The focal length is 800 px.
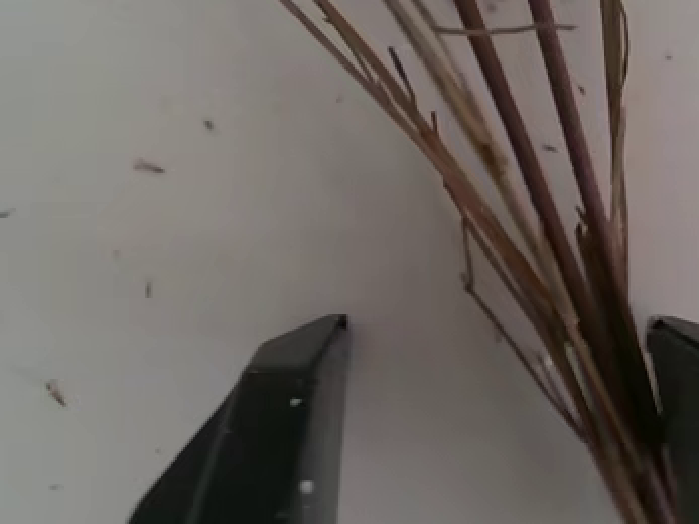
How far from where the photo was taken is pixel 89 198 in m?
0.111

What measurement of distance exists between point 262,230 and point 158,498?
4.5cm

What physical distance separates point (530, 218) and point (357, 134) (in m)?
0.025

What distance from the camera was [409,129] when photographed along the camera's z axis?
0.347 ft

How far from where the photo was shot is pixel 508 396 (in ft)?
0.353

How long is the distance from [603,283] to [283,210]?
4.3 cm

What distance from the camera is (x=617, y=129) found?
10.5 cm

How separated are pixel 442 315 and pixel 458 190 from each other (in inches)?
0.68

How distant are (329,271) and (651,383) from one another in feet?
0.151

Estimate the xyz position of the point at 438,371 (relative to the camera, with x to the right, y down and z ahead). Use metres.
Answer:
(0.012, 0.015, 0.108)

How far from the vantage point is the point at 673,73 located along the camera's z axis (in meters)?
0.105

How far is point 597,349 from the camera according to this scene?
3.94 inches

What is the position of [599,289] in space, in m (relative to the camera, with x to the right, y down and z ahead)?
(0.032, 0.004, 0.100)

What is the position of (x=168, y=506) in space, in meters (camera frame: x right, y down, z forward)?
(-0.016, 0.022, 0.072)

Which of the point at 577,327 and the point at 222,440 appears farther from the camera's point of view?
the point at 577,327

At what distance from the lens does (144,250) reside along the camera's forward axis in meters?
0.111

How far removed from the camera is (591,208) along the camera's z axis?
0.101 m

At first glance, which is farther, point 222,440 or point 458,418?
point 458,418

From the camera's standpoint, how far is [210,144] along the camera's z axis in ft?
0.357
